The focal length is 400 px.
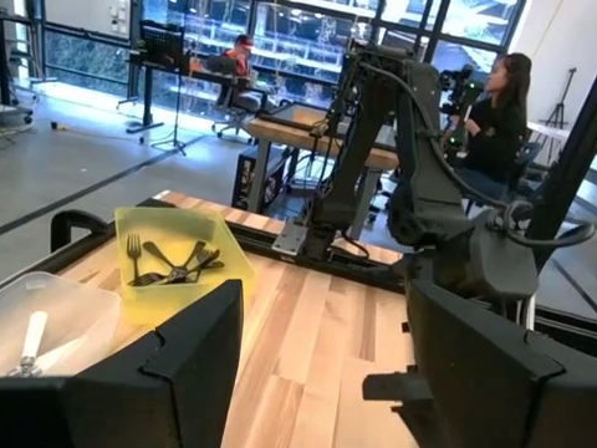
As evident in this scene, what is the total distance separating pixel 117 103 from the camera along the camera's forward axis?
4.577 metres

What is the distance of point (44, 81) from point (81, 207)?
3.007m

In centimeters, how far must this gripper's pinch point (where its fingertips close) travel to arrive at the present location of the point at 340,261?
69.1

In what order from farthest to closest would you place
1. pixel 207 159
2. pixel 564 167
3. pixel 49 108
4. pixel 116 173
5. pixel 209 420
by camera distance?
pixel 49 108 → pixel 207 159 → pixel 116 173 → pixel 564 167 → pixel 209 420

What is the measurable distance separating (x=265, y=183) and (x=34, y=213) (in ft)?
4.613

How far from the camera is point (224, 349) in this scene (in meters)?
0.085

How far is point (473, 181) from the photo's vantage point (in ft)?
7.873

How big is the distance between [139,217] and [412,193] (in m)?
0.500

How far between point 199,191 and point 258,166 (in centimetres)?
119.7

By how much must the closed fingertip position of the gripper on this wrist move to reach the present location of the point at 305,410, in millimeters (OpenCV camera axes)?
(0, 195, 353)

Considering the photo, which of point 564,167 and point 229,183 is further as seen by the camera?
point 229,183

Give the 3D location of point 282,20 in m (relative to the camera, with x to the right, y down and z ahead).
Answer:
(-0.163, -2.098, 4.155)

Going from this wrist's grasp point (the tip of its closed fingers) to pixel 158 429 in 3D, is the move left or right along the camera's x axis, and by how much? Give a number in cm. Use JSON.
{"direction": "left", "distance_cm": 2.7}

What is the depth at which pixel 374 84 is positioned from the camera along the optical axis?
549 mm

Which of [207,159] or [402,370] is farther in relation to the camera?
[207,159]

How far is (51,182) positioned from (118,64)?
2.383 metres

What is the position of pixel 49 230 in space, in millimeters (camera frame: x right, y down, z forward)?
(-1385, 38, 2187)

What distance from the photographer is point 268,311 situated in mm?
620

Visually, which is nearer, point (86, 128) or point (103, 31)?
point (86, 128)

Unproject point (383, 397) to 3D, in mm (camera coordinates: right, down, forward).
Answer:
(71, 146, 338)

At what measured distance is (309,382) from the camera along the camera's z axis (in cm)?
50.3

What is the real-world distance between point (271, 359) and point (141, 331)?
0.175m

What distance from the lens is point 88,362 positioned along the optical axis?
43.5cm

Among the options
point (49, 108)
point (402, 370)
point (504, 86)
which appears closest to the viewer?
point (402, 370)

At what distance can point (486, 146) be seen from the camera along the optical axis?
2380 mm

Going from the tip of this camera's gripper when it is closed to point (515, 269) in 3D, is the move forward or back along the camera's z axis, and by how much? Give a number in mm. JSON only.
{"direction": "forward", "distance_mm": 223}

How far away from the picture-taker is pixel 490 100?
92.57 inches
